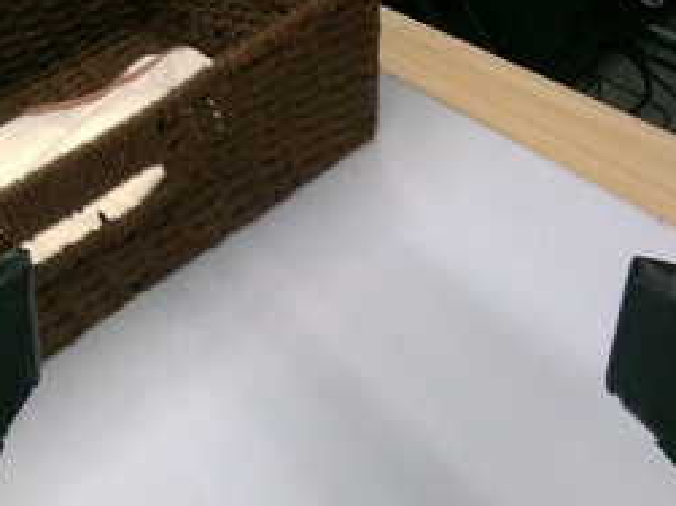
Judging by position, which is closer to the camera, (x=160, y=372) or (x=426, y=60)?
(x=160, y=372)

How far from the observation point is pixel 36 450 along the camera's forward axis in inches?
10.67

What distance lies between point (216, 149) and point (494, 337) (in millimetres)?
169

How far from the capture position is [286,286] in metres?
0.326

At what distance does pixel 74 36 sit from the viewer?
1.499 feet

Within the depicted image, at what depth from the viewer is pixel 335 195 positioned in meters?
0.366

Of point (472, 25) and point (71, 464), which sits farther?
point (472, 25)

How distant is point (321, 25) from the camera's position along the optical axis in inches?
11.65

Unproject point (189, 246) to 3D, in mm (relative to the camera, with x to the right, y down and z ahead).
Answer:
(-85, -4, 326)

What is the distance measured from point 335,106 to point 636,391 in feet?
0.947

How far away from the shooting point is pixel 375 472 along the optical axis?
26.6cm

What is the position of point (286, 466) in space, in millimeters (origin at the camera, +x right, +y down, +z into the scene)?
(-24, 96, 267)

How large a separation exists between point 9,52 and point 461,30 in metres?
1.236

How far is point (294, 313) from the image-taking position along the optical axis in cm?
31.6

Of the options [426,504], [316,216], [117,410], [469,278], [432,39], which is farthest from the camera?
[432,39]

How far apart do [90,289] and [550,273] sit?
24.3cm

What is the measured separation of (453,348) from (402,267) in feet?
0.177

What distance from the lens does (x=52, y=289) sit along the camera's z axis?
0.276m

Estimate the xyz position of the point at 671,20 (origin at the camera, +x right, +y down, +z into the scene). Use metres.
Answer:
(0.874, -0.618, 1.633)

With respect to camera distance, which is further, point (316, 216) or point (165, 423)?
point (316, 216)

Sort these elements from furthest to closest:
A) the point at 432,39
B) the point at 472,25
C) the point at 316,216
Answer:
the point at 472,25, the point at 432,39, the point at 316,216

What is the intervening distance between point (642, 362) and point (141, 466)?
241mm

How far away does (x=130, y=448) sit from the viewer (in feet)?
0.893
